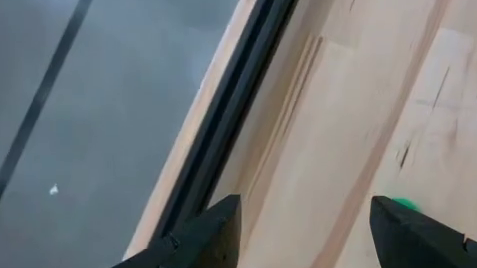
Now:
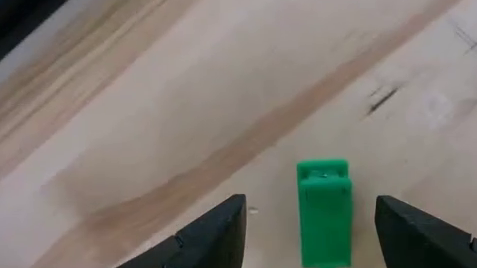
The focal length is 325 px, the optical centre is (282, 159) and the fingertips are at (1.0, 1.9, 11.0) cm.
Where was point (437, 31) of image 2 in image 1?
[410, 107]
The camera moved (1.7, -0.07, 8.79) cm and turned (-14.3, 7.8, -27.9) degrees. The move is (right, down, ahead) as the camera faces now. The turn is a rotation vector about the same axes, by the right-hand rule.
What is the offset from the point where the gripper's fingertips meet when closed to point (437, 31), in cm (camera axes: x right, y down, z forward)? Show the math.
Same point in image 1: (410, 107)
Lens distortion: small
With the camera's turn undone = (410, 107) rotated by (14.3, -7.8, 27.9) degrees = (396, 84)
Shift in y = 84 - 31 = 53 px
Pixels from centre = 84 - 159 = -75 px
Depth = (focal length × move down - pixels from centre × move ahead) / shift = (325 × (-0.07) - (-75) × 8.79) / 53 = (-22.75 - (-659.25)) / 53 = 636.5 / 53 = 12.0 cm
Right of the camera = (x - centre x) × depth / focal length = (437 - 282) × 12.0 / 325 = 5.7 cm
Down from the camera = (y - centre y) × depth / focal length = (31 - 159) × 12.0 / 325 = -4.7 cm
From the fingertips = (right, down, depth) - fingertips = (5.7, -4.7, 12.0) - (1.0, 1.9, 11.0) = (4.7, -6.6, 1.0) cm
Between the fingers? no
